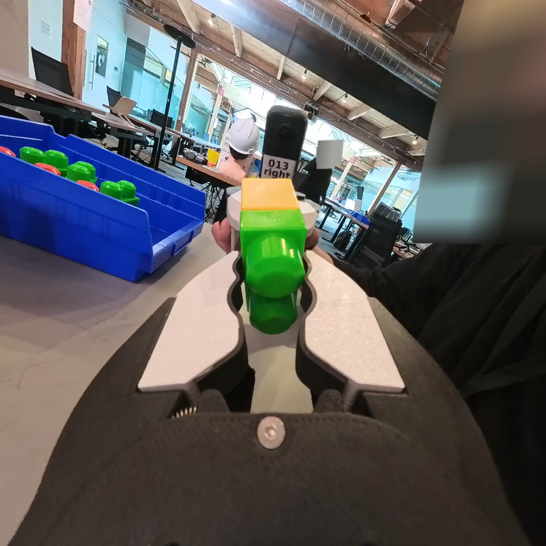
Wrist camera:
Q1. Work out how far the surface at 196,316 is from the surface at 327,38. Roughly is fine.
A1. 459 cm.

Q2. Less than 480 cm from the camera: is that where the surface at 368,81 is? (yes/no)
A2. Yes.

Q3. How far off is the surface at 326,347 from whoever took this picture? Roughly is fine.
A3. 7 cm.

